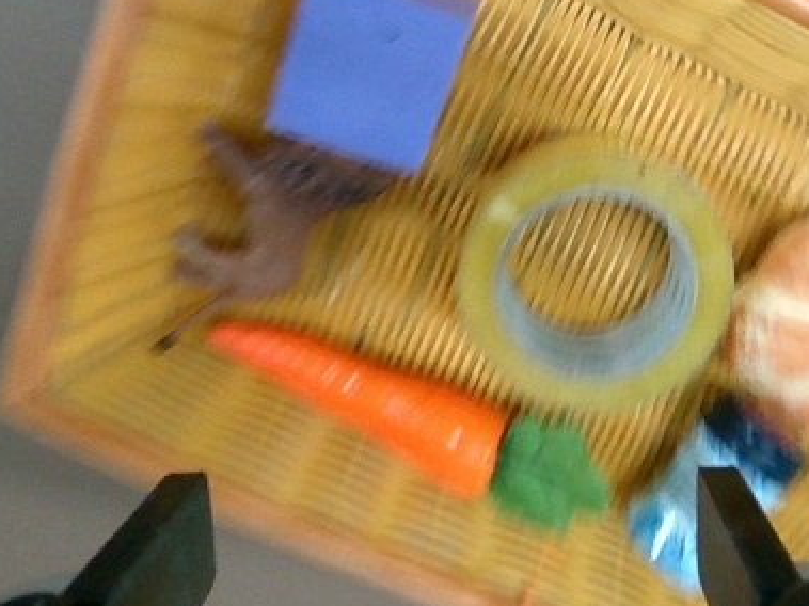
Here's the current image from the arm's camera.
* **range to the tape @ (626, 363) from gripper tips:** 19 cm
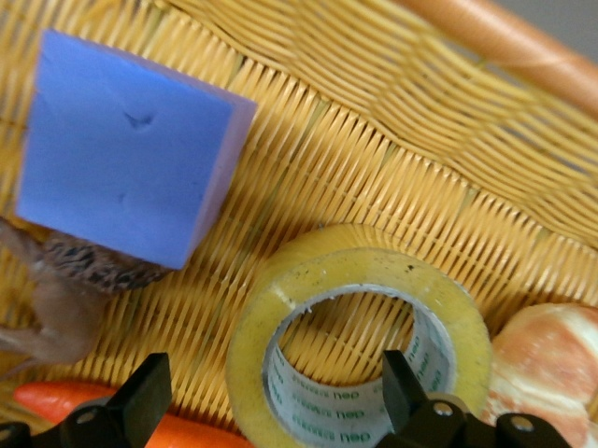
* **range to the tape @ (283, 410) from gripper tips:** 3 cm
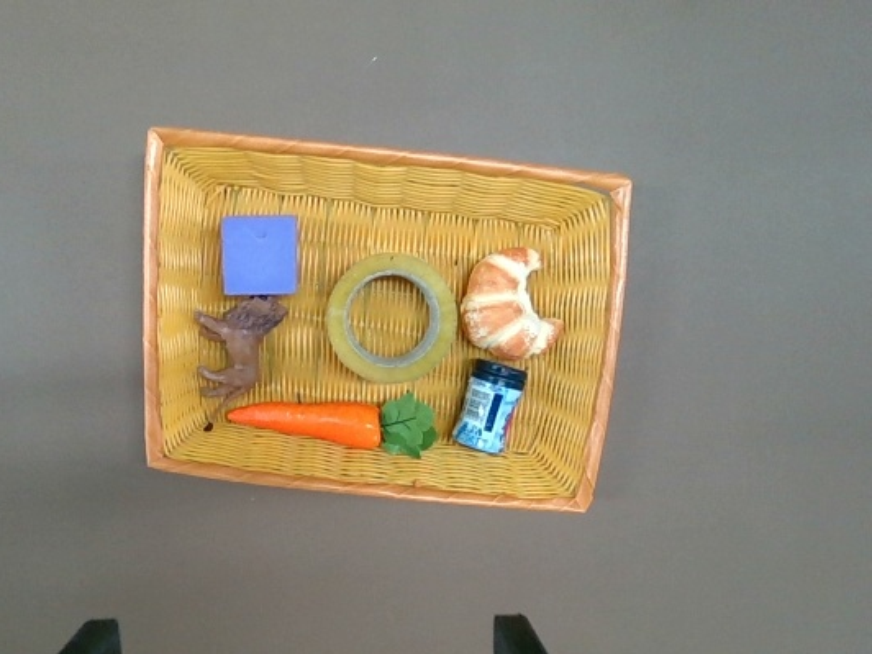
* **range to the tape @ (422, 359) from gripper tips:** 40 cm
